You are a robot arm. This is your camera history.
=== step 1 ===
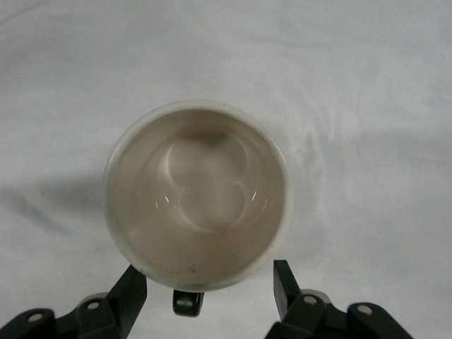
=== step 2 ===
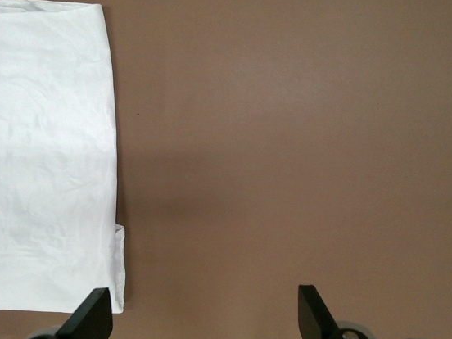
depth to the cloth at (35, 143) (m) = 0.599
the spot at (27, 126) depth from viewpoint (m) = 0.594
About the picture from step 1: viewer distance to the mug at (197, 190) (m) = 0.194
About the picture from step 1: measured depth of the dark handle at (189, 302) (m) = 0.169
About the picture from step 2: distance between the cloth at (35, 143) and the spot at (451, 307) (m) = 0.903
